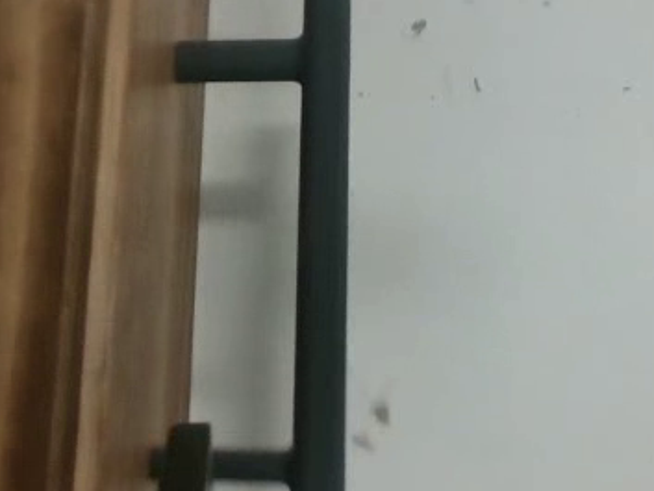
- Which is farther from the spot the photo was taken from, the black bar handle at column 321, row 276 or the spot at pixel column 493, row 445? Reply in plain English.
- The spot at pixel column 493, row 445, it's more distant.
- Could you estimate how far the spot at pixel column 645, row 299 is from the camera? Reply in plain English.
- The camera is 39.3cm from the spot at pixel column 645, row 299.
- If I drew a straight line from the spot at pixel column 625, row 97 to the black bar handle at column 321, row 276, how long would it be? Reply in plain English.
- 15.7cm
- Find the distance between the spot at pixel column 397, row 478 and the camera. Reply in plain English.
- Estimated at 38.3cm.
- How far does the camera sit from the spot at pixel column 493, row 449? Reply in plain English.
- 38.3cm, roughly.
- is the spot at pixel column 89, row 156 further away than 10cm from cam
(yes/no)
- yes
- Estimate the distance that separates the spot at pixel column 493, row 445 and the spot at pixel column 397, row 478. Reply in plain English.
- Straight line: 3.4cm.
